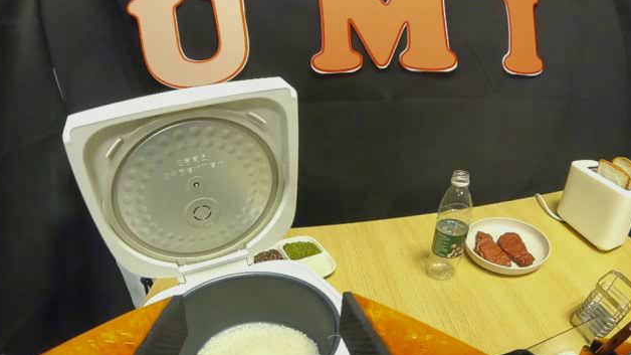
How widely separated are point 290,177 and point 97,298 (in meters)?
0.901

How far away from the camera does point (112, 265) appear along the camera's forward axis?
3.016 ft

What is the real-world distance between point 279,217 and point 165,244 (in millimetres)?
147

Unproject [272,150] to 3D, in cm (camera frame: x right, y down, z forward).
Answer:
(-4.5, -3.3, 33.8)

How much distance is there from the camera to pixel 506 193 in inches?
30.31

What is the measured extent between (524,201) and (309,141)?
2.130 ft

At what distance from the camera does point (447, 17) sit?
59.1 centimetres

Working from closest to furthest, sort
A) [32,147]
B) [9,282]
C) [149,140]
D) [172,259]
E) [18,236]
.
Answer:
1. [149,140]
2. [172,259]
3. [9,282]
4. [18,236]
5. [32,147]

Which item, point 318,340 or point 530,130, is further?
point 530,130

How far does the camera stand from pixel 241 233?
0.393 meters

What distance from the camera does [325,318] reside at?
341 mm

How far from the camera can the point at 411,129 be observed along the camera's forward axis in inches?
28.12

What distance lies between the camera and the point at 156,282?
592 mm

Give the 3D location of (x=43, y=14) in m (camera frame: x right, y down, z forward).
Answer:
(-0.767, -0.559, 0.568)

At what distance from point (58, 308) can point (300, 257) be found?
688mm

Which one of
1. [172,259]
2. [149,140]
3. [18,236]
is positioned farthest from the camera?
[18,236]

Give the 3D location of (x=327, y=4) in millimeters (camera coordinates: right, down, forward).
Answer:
(40, -415, 595)

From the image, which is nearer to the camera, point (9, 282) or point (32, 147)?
point (9, 282)

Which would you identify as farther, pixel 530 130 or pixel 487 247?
pixel 530 130

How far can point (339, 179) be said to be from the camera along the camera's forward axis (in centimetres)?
78.4

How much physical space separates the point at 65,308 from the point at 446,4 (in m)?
1.304

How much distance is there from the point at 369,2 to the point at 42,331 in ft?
3.896

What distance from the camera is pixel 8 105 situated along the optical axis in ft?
1.616
